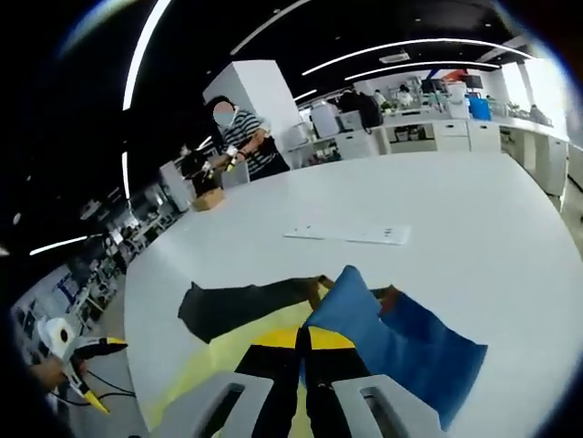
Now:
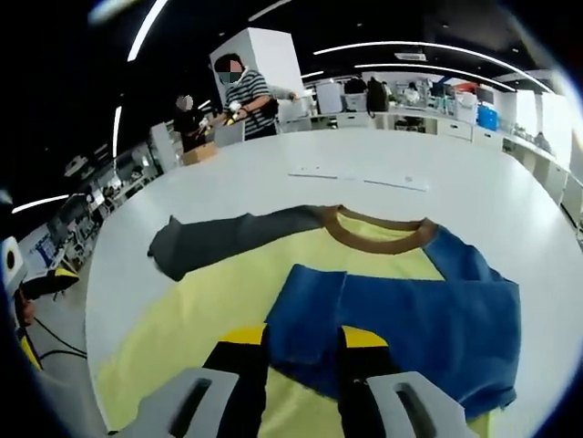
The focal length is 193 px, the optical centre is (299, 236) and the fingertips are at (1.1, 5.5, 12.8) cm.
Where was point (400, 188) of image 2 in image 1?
[379, 244]
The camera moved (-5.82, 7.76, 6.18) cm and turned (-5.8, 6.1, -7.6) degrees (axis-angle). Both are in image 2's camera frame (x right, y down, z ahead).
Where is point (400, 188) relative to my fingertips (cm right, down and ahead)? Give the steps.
Match in image 1: (379, 244)
Lens distortion: too large to triangulate
Depth ≈ 28.2 cm
Right of the camera ≈ 16.7 cm
Down from the camera ≈ -7.9 cm
Offset = (right, down, depth) − fingertips = (16.7, -7.9, 28.2) − (1.1, 5.5, 12.8) = (15.6, -13.4, 15.4) cm
Between the fingers? no
